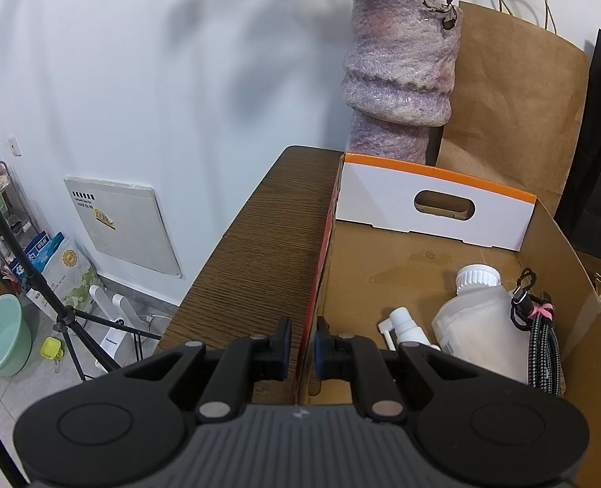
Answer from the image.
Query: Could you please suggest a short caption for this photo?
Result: Robot gripper facing an open cardboard box
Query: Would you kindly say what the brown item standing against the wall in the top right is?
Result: A brown paper bag
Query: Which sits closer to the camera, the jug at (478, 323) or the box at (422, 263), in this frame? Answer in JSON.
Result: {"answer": "jug"}
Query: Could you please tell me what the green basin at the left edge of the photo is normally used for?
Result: It is normally used for holding water, such as for washing things.
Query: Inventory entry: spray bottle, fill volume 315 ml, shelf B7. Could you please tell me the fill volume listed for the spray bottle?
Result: The listed fill volume is 315 ml.
